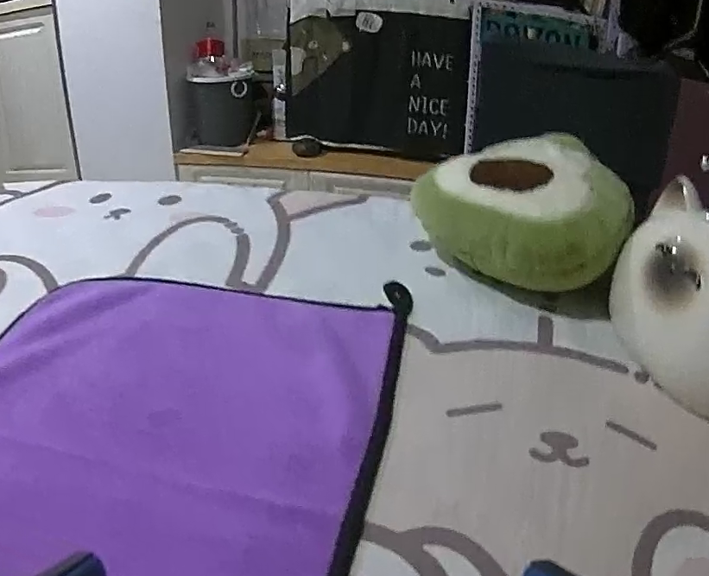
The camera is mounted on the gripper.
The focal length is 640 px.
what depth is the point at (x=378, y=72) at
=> The depth is 2.088 meters.
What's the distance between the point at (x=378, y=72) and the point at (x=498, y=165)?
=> It's about 1.703 meters.
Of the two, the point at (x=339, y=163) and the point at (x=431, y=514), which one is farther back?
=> Probably the point at (x=339, y=163).
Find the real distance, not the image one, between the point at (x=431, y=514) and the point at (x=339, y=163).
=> Roughly 1.973 meters in a straight line.
